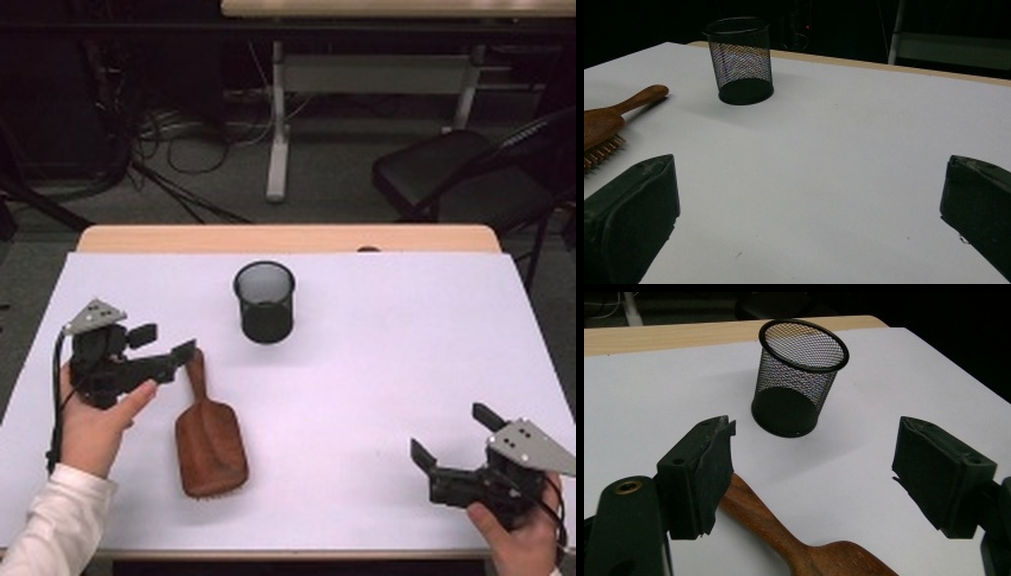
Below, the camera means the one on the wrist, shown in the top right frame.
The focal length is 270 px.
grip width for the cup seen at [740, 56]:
8 centimeters
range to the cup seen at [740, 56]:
34 centimeters
